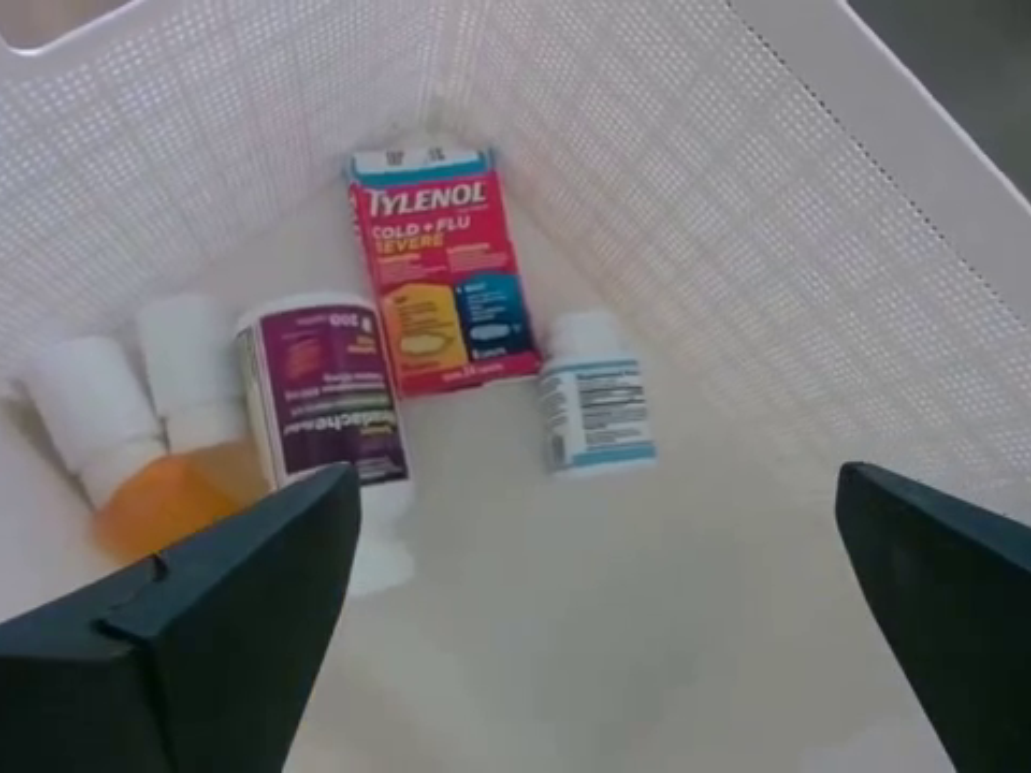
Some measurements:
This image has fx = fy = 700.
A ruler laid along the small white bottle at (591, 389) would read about 8 centimetres.
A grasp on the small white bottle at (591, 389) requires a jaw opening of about 6 centimetres.
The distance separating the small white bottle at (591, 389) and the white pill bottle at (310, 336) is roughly 14 centimetres.
